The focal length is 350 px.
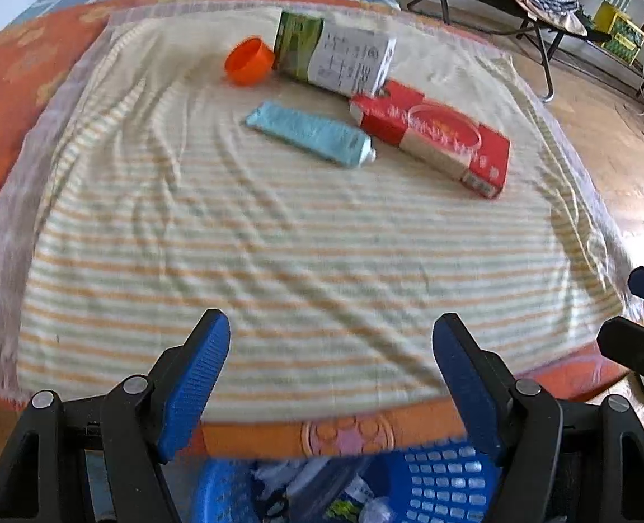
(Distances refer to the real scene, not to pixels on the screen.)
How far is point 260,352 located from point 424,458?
0.886 ft

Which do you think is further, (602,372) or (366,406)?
(602,372)

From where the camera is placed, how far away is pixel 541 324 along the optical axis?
0.226m

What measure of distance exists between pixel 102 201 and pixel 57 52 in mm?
345

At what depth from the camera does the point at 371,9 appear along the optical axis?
468 millimetres

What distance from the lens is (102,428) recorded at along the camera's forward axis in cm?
5.7

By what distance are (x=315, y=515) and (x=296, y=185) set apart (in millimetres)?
387

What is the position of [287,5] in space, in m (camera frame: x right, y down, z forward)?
(-0.051, -0.354, 0.382)

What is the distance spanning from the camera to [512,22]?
137.6cm

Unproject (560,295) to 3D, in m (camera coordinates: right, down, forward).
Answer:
(0.201, 0.034, 0.241)

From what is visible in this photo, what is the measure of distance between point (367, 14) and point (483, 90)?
0.670ft

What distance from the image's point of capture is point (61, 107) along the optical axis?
24.7cm

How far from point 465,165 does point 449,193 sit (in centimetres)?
2.7

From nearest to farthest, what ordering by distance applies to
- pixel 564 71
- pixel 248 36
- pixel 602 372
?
pixel 602 372
pixel 248 36
pixel 564 71

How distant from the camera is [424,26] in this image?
1.391 ft

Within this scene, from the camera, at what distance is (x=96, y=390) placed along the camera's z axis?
157 millimetres

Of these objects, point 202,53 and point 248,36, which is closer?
point 202,53

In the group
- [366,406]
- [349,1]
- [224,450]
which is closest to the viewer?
[224,450]

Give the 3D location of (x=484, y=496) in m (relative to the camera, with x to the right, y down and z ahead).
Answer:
(0.139, 0.213, 0.227)

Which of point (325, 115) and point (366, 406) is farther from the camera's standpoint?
point (325, 115)

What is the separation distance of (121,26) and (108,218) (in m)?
0.320

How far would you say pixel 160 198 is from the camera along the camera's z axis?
8.52 inches

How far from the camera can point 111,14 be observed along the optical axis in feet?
1.085
